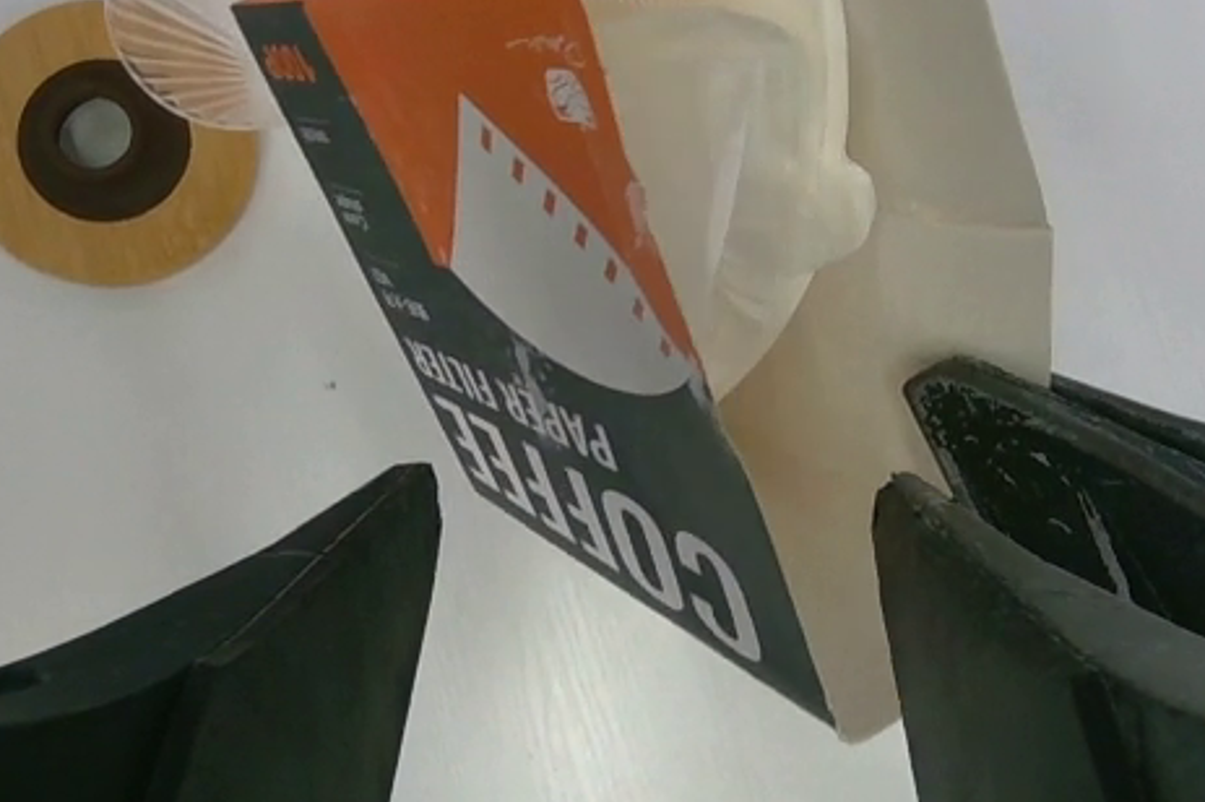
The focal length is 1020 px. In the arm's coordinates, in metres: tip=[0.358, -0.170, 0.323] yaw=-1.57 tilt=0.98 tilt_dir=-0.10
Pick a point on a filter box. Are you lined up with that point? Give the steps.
Filter box: pixel (553, 238)
Where the gripper would land if lowered straight down: (635, 497)
Gap right in the picture ≈ -0.015 m
Gap up in the picture ≈ 0.037 m
Picture right, in the arm's axes = (cos(yaw), sin(yaw)) = (cos(-1.57), sin(-1.57)) = (0.001, -1.000)
Picture up, in the arm's axes = (-sin(yaw), cos(yaw)) = (1.000, 0.001)
Move = gap right × picture right + gap up × picture up = -0.015 × (0.001, -1.000) + 0.037 × (1.000, 0.001) = (0.037, 0.015) m
Target = tip + move = (0.358, -0.170) + (0.037, 0.015) = (0.395, -0.155) m
Distance to move = √(0.037² + 0.015²) = 0.040 m
Lined up (within 0.02 m)? 0.040 ≥ 0.02, so no
